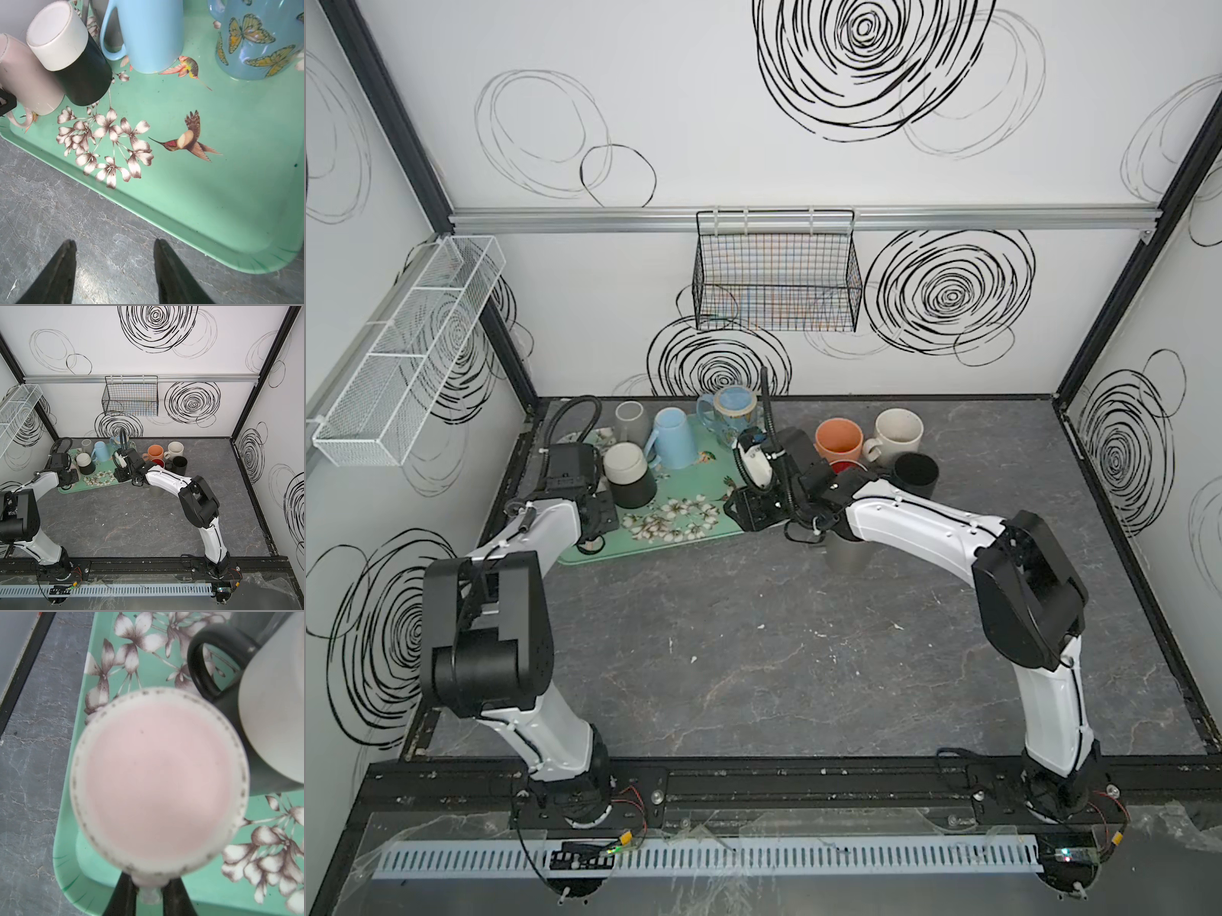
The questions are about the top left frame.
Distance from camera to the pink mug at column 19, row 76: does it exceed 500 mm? no
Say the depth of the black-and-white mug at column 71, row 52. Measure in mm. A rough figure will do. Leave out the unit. 191
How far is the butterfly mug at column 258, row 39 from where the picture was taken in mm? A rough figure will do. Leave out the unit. 189
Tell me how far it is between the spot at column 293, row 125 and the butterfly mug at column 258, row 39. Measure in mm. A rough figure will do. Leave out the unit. 91
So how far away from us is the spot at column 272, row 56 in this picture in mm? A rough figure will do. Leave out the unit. 203
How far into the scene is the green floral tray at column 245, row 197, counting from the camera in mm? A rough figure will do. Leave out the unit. 202
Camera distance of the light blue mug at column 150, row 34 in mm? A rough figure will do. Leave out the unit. 210
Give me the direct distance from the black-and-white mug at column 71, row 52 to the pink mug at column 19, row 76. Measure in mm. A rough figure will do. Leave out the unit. 92
